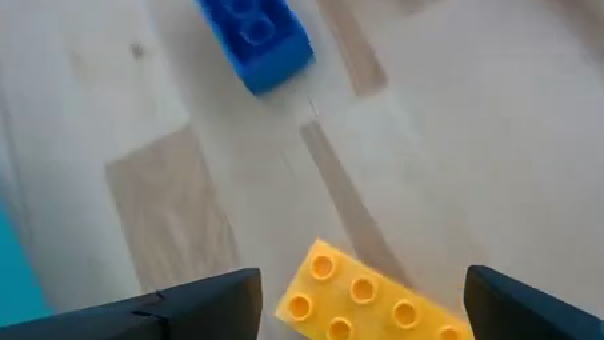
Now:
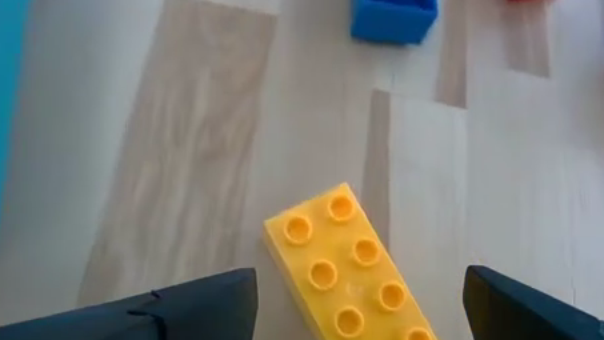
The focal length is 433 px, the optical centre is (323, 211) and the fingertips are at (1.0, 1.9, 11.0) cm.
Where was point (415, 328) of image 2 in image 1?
[441, 329]
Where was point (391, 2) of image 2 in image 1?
[260, 54]
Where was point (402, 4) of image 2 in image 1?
[271, 48]
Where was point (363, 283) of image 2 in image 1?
[376, 317]
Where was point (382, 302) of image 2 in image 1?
[400, 324]
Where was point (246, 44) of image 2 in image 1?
[182, 163]
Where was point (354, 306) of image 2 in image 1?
out of view
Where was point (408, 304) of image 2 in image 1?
[425, 311]
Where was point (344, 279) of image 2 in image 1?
[359, 323]
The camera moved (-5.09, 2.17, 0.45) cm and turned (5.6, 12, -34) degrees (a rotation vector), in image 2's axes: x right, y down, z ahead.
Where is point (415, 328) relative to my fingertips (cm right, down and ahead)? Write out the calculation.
Same point in image 1: (441, 329)
Lens distortion: small
Without the rotation = (441, 329) rotated by (-5.6, -12, 34) degrees = (256, 392)
Shift in x = 256 - 415 = -159 px
Pixels from centre = 256 - 323 = -67 px
Depth = (focal length * move right - pixels from centre * move ahead) / shift = (433 * (-5.09) - (-67) * 0.45) / (-159) = (-2203.97 - (-30.15)) / (-159) = -2173.82 / (-159) = 13.7 cm
Right of the camera = (x - centre x) * depth / focal length = (415 - 323) * 13.7 / 433 = 2.9 cm
Down from the camera = (y - centre y) * depth / focal length = (328 - 211) * 13.7 / 433 = 3.7 cm
Offset = (right, down, depth) - fingertips = (2.9, 3.7, 13.7) - (1.0, 1.9, 11.0) = (1.9, 1.8, 2.7) cm
Would closing now pinch that exact spot? no
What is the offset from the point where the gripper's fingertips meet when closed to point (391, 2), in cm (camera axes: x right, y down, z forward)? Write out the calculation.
Same point in image 1: (260, 54)
Lens distortion: small
Without the rotation = (260, 54) rotated by (-5.6, -12, 34) degrees = (261, 60)
Shift in x = 261 - 391 = -130 px
Pixels from centre = 261 - 323 = -62 px
Depth = (focal length * move right - pixels from centre * move ahead) / shift = (433 * (-5.09) - (-62) * 0.45) / (-130) = (-2203.97 - (-27.9)) / (-130) = -2176.07 / (-130) = 16.7 cm
Right of the camera = (x - centre x) * depth / focal length = (391 - 323) * 16.7 / 433 = 2.6 cm
Down from the camera = (y - centre y) * depth / focal length = (2 - 211) * 16.7 / 433 = -8.1 cm
Offset = (right, down, depth) - fingertips = (2.6, -8.1, 16.7) - (1.0, 1.9, 11.0) = (1.6, -10.0, 5.7) cm
Would closing now pinch that exact spot? no
